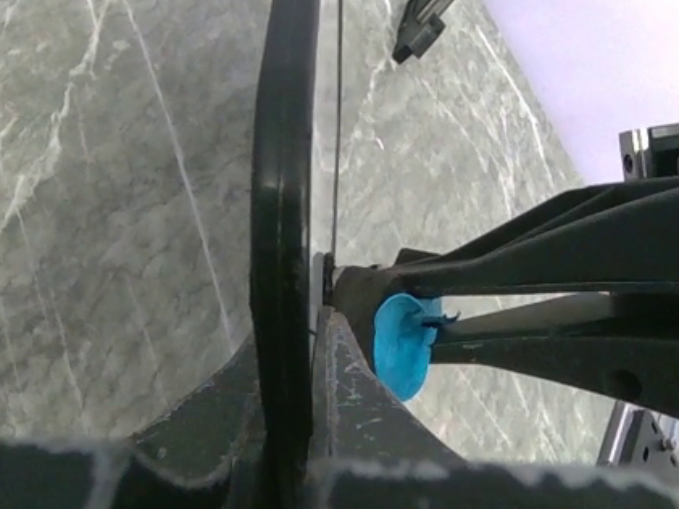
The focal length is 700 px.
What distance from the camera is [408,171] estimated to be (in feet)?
1.479

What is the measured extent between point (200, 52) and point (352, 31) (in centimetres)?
13.8

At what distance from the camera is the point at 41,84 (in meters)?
0.281

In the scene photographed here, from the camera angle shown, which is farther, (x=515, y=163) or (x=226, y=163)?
(x=515, y=163)

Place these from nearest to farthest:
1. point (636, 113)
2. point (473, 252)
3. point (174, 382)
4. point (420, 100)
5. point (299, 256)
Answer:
point (299, 256), point (473, 252), point (174, 382), point (420, 100), point (636, 113)

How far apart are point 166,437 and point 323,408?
0.021 meters

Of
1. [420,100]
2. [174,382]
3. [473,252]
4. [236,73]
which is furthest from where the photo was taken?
[420,100]

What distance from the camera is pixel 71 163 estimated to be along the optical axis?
0.279 m

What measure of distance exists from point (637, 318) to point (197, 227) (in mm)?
205

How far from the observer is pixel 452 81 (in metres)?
0.532

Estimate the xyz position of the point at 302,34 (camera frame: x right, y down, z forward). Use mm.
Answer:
(-5, -27, 85)

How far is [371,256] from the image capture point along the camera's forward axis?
397 millimetres

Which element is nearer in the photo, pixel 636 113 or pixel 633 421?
pixel 633 421

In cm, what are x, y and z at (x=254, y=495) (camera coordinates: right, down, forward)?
(-0.8, 2.2, 6.3)

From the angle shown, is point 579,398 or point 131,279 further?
point 579,398

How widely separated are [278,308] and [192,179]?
10.04 inches

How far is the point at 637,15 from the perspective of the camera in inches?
23.87

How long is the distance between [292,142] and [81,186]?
0.226 metres

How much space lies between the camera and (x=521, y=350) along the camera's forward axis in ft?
0.584

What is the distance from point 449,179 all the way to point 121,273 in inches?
10.51

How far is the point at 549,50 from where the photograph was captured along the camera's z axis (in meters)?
0.648

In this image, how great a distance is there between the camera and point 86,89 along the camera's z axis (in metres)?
0.295

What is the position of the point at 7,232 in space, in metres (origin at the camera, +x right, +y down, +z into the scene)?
(-0.121, -0.008, 0.252)
